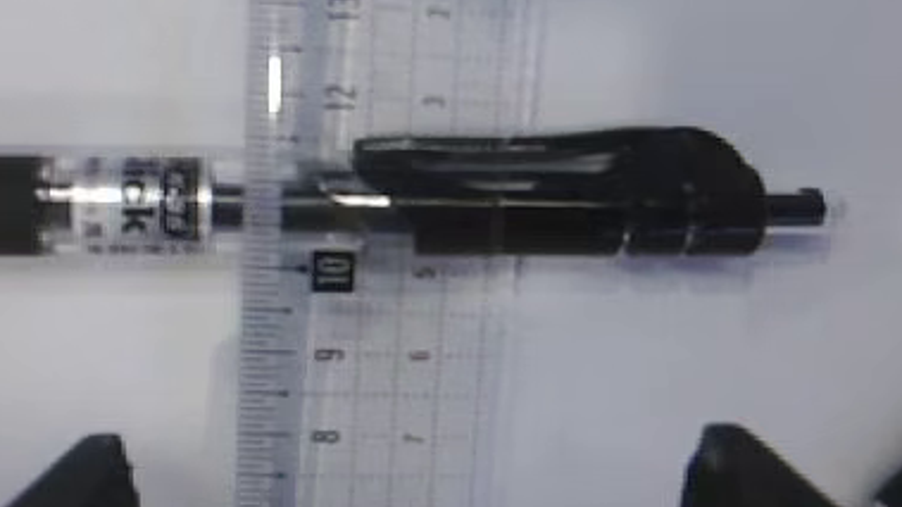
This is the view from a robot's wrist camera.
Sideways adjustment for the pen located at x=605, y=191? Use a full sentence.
Taken left-right from the claw, the pen located at x=605, y=191 is located 2.4cm to the right.
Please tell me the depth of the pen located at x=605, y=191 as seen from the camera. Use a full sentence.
Seen from the camera, the pen located at x=605, y=191 lies at a depth of 13.6cm.
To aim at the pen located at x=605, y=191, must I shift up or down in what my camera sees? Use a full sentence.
In the wrist camera frame, the gripper points at the pen located at x=605, y=191 by going up.
